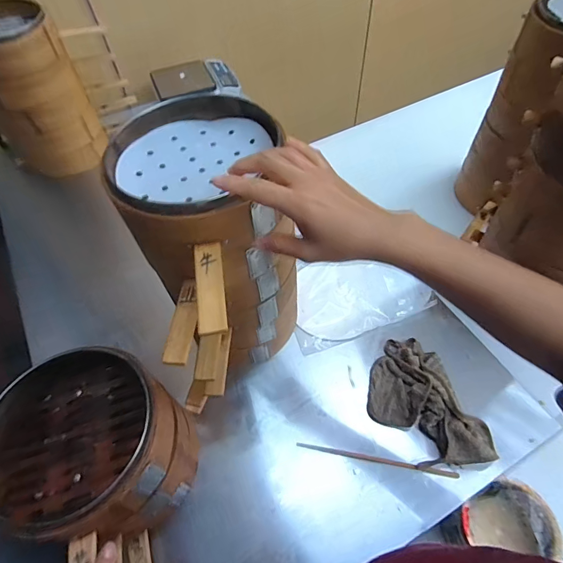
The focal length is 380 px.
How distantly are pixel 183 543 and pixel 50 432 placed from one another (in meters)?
0.24

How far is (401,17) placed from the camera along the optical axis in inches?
49.04

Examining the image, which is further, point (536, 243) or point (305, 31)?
point (305, 31)

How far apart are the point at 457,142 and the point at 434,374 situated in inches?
22.90

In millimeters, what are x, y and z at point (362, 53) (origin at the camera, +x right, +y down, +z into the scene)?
(292, -817, 1383)

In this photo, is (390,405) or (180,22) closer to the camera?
(390,405)

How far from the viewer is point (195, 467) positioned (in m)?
0.55

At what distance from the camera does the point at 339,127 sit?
1531mm

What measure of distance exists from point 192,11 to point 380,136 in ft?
1.96

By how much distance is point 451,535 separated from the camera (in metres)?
1.11

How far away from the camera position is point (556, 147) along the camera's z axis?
45.7cm

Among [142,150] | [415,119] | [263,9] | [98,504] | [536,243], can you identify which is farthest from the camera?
[263,9]

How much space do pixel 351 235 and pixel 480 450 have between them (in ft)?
1.41

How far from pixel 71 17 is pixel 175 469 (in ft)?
3.36

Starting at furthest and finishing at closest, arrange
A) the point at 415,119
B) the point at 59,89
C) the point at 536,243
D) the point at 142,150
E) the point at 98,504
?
the point at 415,119
the point at 59,89
the point at 536,243
the point at 142,150
the point at 98,504

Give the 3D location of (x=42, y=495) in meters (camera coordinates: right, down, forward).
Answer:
(-0.251, 0.226, 0.397)

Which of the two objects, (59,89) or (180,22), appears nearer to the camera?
(59,89)

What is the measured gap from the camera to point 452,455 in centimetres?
54.0

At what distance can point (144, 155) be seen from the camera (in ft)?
1.46

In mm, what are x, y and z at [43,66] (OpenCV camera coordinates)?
(-459, -414, 749)

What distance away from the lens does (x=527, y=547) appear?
0.97m

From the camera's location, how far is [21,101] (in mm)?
770

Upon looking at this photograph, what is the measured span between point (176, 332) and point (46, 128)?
0.70m
